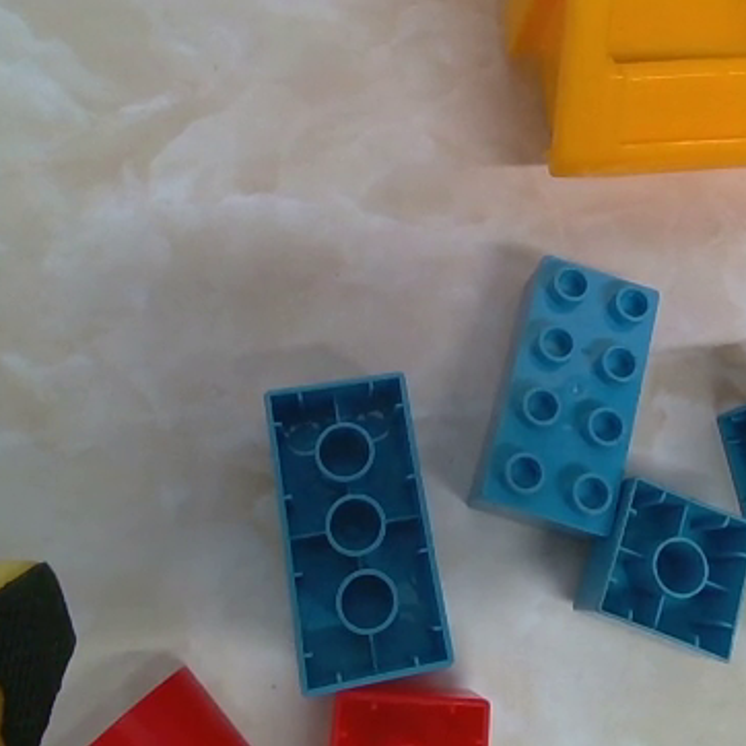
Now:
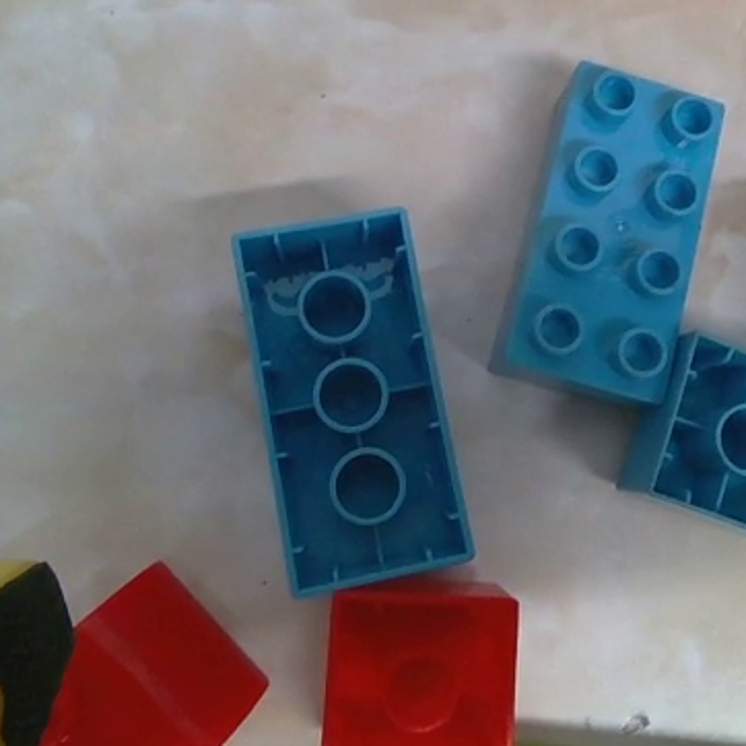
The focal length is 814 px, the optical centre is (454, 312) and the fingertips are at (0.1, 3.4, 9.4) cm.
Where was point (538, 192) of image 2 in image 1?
[509, 359]
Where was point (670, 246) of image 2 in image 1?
[615, 406]
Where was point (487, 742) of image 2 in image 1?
out of view
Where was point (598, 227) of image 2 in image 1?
[557, 390]
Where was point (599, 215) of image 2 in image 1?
[558, 379]
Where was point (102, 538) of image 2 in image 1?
[136, 646]
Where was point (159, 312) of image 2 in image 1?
[194, 451]
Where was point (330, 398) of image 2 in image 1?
[337, 527]
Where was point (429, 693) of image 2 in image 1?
out of view
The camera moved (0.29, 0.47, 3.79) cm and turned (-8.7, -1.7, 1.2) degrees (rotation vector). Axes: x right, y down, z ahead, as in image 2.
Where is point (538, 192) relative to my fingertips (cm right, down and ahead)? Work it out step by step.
Same point in image 1: (509, 359)
Lens distortion: small
With the camera's turn undone = (509, 359) rotated by (8.7, 1.7, -1.2) degrees = (533, 234)
Parallax in y = 234 − 192 = 42 px
Pixels from centre = 234 − 312 = -78 px
Depth = (focal length × move down − pixels from centre × move ahead) / parallax = (814 × 0.47 − (-78) × 3.79) / 42 = (382.58 − (-295.62)) / 42 = 678.2 / 42 = 16.1 cm
Right of the camera = (x − centre x) × depth / focal length = (538 − 454) × 16.1 / 814 = 1.7 cm
Down from the camera = (y − centre y) × depth / focal length = (192 − 312) × 16.1 / 814 = -2.4 cm
Offset = (right, down, depth) − fingertips = (1.7, -2.4, 16.1) − (0.1, 3.4, 9.4) = (1.6, -5.8, 6.7) cm
If I closed now, would that point be between the fingertips? no
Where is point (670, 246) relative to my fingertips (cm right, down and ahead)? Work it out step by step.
Same point in image 1: (615, 406)
Lens distortion: small
With the camera's turn undone = (615, 406) rotated by (8.7, 1.7, -1.2) degrees = (640, 279)
Parallax in y = 279 − 246 = 33 px
Pixels from centre = 279 − 312 = -33 px
Depth = (focal length × move down − pixels from centre × move ahead) / parallax = (814 × 0.47 − (-33) × 3.79) / 33 = (382.58 − (-125.07)) / 33 = 507.65 / 33 = 15.4 cm
Right of the camera = (x − centre x) × depth / focal length = (670 − 454) × 15.4 / 814 = 4.1 cm
Down from the camera = (y − centre y) × depth / focal length = (246 − 312) × 15.4 / 814 = -1.2 cm
Offset = (right, down, depth) − fingertips = (4.1, -1.2, 15.4) − (0.1, 3.4, 9.4) = (4.0, -4.6, 6.0) cm
If I closed now, would that point be between the fingertips? no
